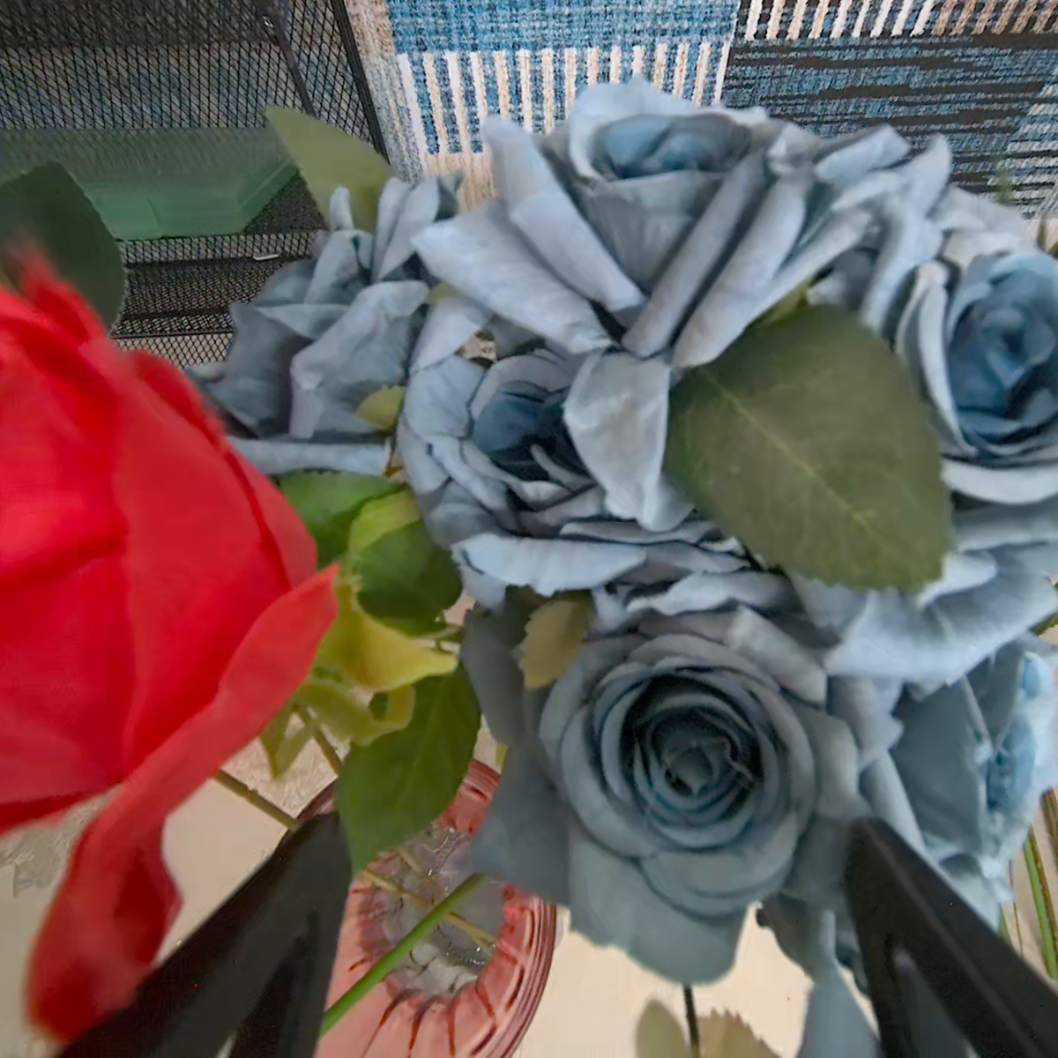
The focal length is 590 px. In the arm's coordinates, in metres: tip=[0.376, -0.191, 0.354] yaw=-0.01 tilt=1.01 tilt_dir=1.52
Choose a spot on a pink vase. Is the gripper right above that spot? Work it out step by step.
Pink vase: at (519, 971)
Where the gripper would land: (586, 882)
Error right in the image ≈ -0.024 m
Error up in the image ≈ -0.026 m
Image right, in the arm's axes = (cos(yaw), sin(yaw)) = (cos(-0.01), sin(-0.01)) = (1.000, -0.010)
Image up, in the arm's axes = (-sin(yaw), cos(yaw)) = (0.010, 1.000)
Move = error right × image right + error up × image up = -0.024 × (1.000, -0.010) + (-0.026) × (0.010, 1.000) = (-0.024, -0.026) m
New position = tip + move = (0.376, -0.191) + (-0.024, -0.026) = (0.352, -0.217) m
Distance to move = √((-0.024)² + (-0.026)²) = 0.035 m
Lined up (within 0.02 m)? 0.035 ≥ 0.02, so no
